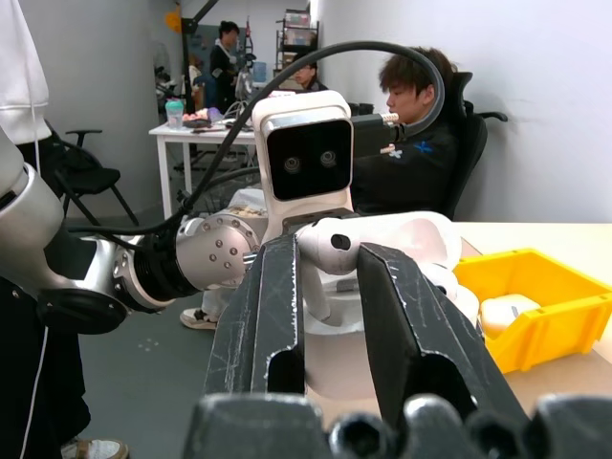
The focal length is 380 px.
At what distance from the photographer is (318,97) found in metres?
0.18

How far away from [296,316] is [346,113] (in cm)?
13.2

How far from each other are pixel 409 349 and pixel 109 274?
0.985ft

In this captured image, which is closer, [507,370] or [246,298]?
[246,298]

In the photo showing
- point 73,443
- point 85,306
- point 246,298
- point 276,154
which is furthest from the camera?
point 73,443

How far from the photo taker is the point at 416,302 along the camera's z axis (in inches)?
2.68

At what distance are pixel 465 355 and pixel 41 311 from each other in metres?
0.32

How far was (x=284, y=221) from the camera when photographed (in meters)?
0.19

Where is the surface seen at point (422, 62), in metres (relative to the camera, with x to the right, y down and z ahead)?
(0.072, -0.099, 0.223)

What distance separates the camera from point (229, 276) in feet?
0.95

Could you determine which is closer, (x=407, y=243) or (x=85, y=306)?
(x=407, y=243)

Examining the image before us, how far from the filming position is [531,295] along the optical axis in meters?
0.47

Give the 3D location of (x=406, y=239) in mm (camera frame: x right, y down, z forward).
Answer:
(46, 5, 164)

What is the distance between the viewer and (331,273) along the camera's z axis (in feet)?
0.33

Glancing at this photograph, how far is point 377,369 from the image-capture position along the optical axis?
7.8 cm

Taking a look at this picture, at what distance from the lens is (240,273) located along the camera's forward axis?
283 millimetres

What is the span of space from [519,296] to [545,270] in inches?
1.75
